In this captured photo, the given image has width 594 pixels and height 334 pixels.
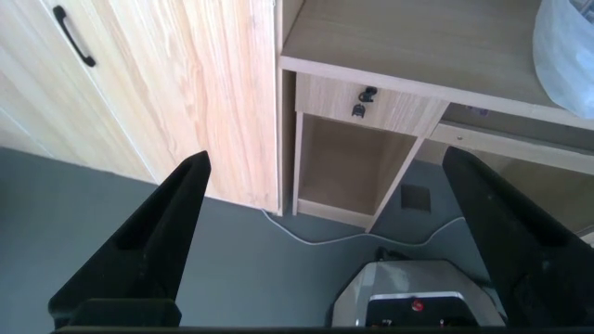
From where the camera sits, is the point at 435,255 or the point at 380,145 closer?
the point at 435,255

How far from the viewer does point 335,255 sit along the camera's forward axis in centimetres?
106.9

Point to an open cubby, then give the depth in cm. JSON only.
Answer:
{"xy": [353, 172], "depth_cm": 111.9}

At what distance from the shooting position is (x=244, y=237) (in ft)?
3.599

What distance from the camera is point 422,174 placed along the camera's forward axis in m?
1.252

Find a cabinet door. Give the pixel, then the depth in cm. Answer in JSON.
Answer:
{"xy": [186, 83], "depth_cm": 65.7}

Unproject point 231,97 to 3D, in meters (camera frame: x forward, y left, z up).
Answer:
(0.656, 0.141, 0.167)

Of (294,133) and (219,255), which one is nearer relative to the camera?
(294,133)

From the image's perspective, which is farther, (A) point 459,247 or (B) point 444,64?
(A) point 459,247

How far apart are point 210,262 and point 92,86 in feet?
2.101

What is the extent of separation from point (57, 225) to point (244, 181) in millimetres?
757

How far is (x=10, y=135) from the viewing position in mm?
1116

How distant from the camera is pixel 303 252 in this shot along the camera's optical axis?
3.517 feet

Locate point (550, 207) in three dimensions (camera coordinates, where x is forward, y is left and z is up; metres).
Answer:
(0.907, -0.773, -0.098)

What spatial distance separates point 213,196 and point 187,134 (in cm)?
32.6

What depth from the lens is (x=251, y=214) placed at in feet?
3.768

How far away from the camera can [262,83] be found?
0.602 meters

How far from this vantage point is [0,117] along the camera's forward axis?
1.019 m

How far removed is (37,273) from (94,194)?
1.032 feet
